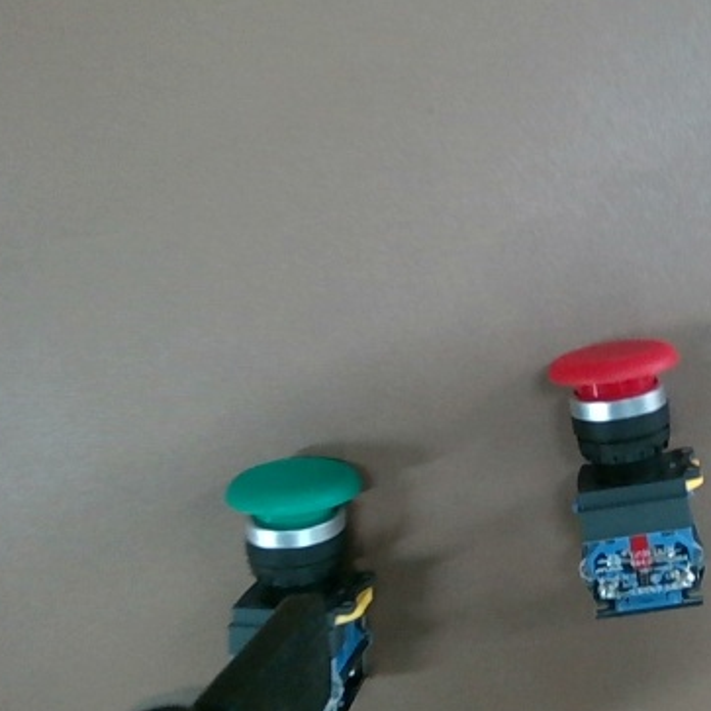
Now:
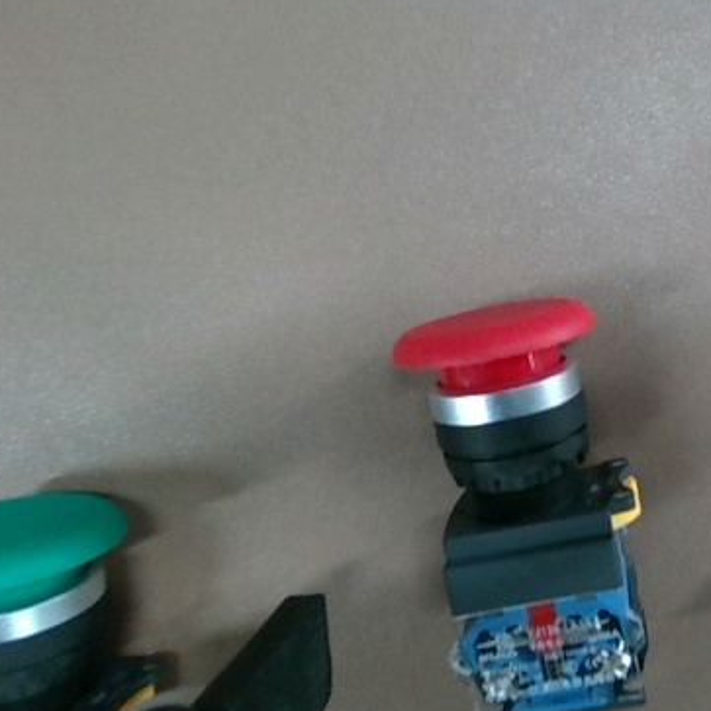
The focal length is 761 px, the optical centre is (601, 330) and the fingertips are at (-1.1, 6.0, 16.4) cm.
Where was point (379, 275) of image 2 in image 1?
[531, 318]
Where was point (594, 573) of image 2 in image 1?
[672, 518]
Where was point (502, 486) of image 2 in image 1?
[618, 460]
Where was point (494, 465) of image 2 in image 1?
[612, 446]
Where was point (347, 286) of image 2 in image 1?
[511, 325]
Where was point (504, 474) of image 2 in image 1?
[619, 452]
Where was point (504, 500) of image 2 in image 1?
[617, 469]
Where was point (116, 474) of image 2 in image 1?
[351, 446]
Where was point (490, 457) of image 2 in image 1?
[609, 441]
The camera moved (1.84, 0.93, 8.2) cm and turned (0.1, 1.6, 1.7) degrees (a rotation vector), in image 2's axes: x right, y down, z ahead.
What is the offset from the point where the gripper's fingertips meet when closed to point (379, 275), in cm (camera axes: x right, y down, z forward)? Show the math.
Match in image 1: (531, 318)
Lens distortion: small
With the camera's turn undone = (531, 318) rotated by (-0.1, -1.6, -1.7) degrees = (509, 322)
Disparity in x = 509 - 379 = 130 px
Pixels from centre = 509 - 601 = -92 px
Depth = (focal length · move right - pixels from centre · move ahead) / disparity = (761 · 1.84 - (-92) · 8.2) / 130 = (1400.24 - (-754.4)) / 130 = 2154.64 / 130 = 16.6 cm
Right of the camera = (x - centre x) · depth / focal length = (379 - 601) · 16.6 / 761 = -4.8 cm
Down from the camera = (y - centre y) · depth / focal length = (275 - 330) · 16.6 / 761 = -1.2 cm
Offset = (right, down, depth) - fingertips = (-4.8, -1.2, 16.6) - (-1.1, 6.0, 16.4) = (-3.7, -7.2, 0.2) cm
Between the fingers? no
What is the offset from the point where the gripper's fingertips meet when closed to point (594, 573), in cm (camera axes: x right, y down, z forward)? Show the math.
Match in image 1: (672, 518)
Lens distortion: small
With the camera's turn undone = (672, 518) rotated by (-0.1, -1.6, -1.7) degrees = (656, 517)
Disparity in x = 656 - 594 = 62 px
Pixels from centre = 656 - 601 = 55 px
Depth = (focal length · move right - pixels from centre · move ahead) / disparity = (761 · 1.84 - 55 · 8.2) / 62 = (1400.24 - 451) / 62 = 949.24 / 62 = 15.3 cm
Right of the camera = (x - centre x) · depth / focal length = (594 - 601) · 15.3 / 761 = -0.1 cm
Down from the camera = (y - centre y) · depth / focal length = (573 - 330) · 15.3 / 761 = 4.9 cm
Offset = (right, down, depth) - fingertips = (-0.1, 4.9, 15.3) - (-1.1, 6.0, 16.4) = (1.0, -1.1, -1.1) cm
Between the fingers? maybe
